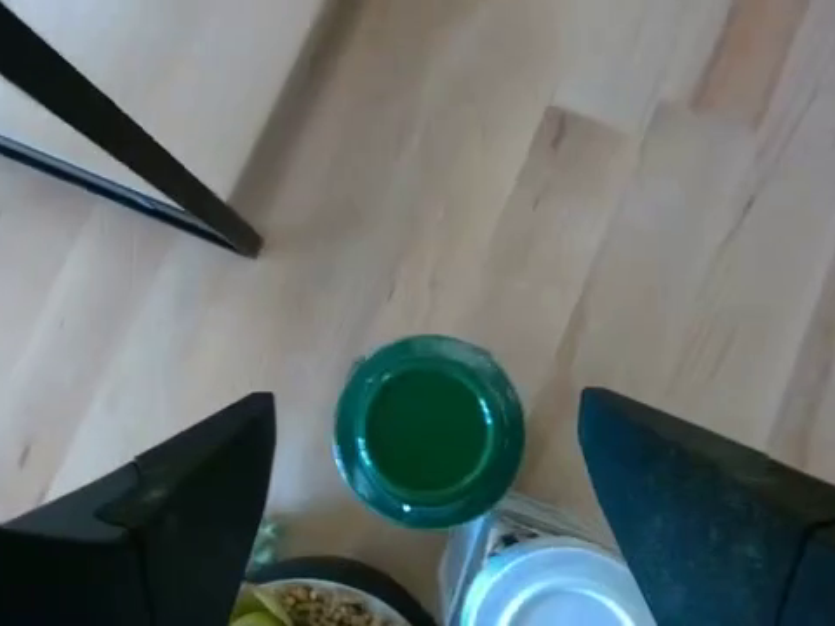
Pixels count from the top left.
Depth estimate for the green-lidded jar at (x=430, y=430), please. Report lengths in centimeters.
12.9 cm
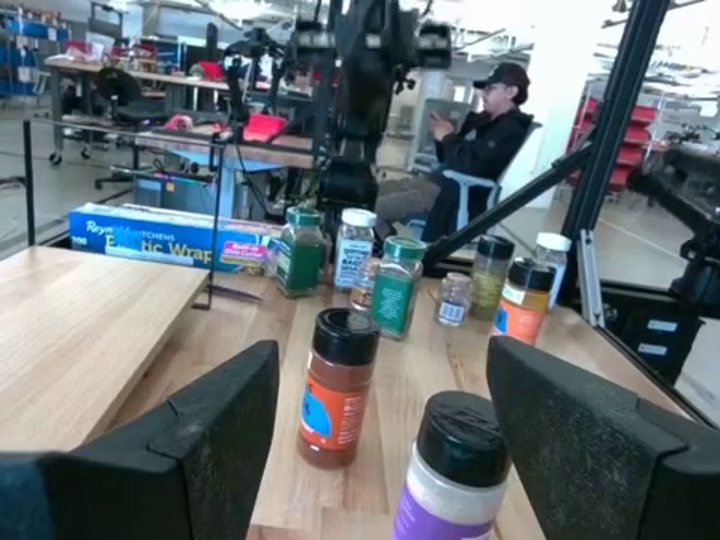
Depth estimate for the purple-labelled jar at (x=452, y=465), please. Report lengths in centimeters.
21.0 cm
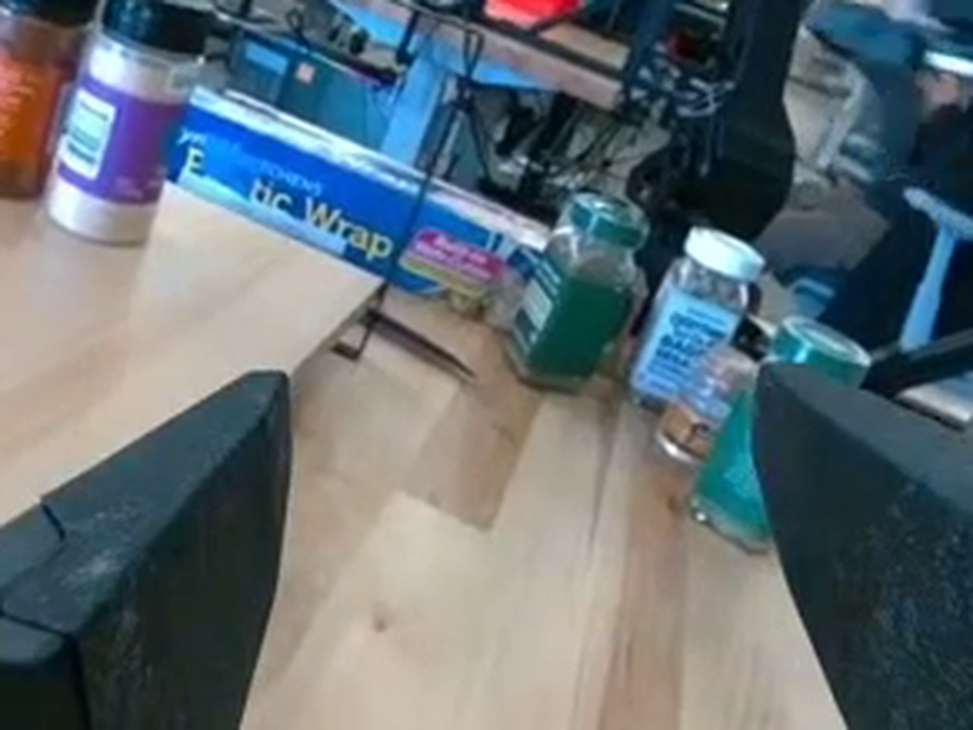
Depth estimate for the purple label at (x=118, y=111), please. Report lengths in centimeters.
45.2 cm
